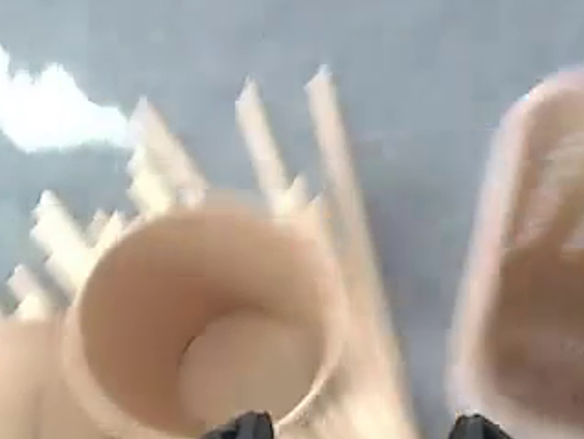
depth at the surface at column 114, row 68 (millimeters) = 371
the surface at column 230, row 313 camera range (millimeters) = 321
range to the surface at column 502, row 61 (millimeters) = 338
